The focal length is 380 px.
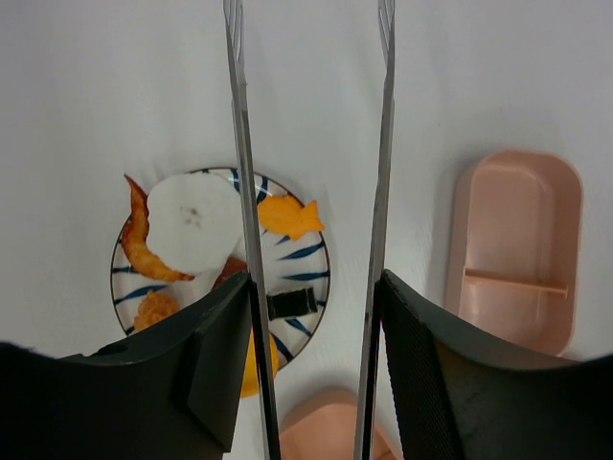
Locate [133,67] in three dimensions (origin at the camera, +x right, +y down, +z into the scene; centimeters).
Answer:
(-17.7, -16.2, 36.9)

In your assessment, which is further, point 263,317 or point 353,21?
point 353,21

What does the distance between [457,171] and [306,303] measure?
19.7 cm

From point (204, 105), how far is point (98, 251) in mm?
176

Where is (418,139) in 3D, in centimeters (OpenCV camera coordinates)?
(10.5, -9.0, 36.8)

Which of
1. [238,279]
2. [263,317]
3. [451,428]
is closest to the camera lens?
[451,428]

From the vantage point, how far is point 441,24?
37.3 cm

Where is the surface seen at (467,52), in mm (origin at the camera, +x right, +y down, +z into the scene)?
(157, -179, 372)

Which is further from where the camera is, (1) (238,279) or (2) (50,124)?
(2) (50,124)

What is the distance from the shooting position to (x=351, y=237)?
0.364 metres

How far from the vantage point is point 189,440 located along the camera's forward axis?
3.13 inches

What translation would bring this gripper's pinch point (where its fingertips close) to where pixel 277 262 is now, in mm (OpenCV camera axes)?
(-33, 11, 206)

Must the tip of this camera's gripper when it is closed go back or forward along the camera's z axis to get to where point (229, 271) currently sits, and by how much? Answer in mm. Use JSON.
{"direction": "forward", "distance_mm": 191}

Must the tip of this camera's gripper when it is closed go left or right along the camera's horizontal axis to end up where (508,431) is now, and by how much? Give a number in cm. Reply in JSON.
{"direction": "right", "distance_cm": 2.8}

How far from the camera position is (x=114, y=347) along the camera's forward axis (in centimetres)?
7.6

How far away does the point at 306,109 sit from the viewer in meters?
0.368

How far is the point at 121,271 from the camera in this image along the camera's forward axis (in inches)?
13.50

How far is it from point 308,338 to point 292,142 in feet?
0.620

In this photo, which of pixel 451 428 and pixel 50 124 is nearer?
pixel 451 428

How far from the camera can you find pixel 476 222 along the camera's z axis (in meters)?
0.361

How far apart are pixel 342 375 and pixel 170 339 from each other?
0.307 m

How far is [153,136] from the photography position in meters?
0.366

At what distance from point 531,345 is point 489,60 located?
28.2cm

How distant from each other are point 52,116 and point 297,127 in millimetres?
243

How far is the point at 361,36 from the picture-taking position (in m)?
0.372

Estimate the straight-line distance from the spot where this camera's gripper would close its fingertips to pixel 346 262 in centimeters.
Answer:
21.7

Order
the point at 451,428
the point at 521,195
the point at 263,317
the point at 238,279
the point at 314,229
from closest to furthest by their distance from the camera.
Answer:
the point at 451,428 → the point at 238,279 → the point at 263,317 → the point at 314,229 → the point at 521,195
